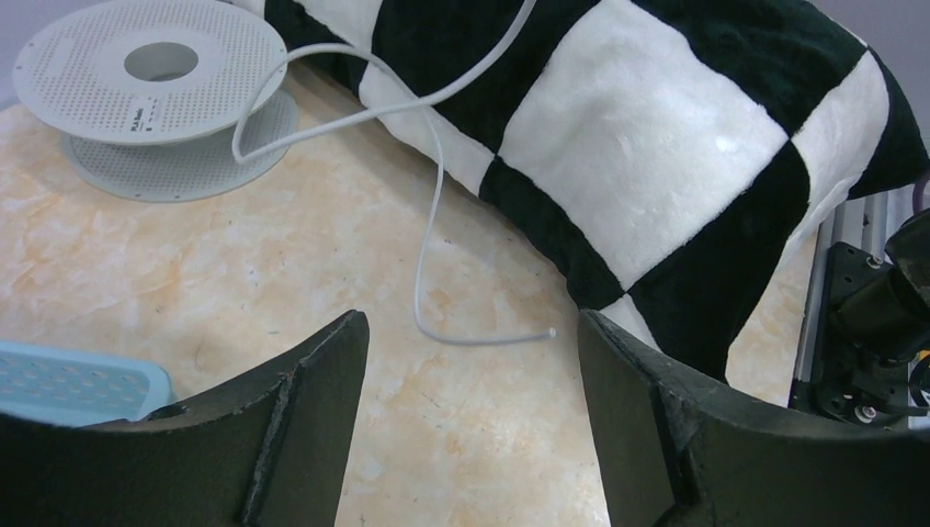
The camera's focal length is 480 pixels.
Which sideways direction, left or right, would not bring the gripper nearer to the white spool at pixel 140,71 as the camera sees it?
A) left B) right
B
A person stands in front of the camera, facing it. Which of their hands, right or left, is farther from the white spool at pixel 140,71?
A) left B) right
A
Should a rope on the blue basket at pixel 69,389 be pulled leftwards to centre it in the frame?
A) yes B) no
B
